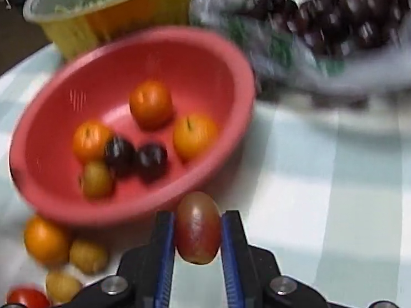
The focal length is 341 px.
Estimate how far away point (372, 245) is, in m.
0.19
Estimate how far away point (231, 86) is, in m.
0.25
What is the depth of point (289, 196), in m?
0.23
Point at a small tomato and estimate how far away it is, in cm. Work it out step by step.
Location: (196, 234)
Edge pixels: (197, 191), (197, 265)
Apparent size = 265 - 191 = 74 px
Actual size ~ 2.8 cm
Distance from the camera = focal length * actual size / apparent size = 341 * 2.8 / 74 = 12.9 cm
